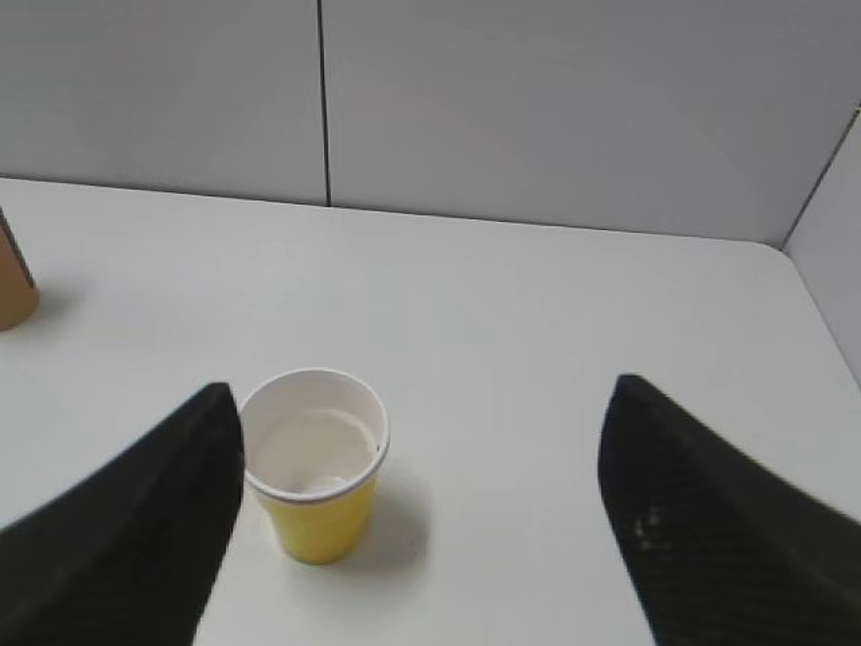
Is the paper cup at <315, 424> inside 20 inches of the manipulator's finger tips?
yes
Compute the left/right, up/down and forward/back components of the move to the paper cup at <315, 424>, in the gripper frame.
2.2 inches left, 5.0 inches down, 7.3 inches forward
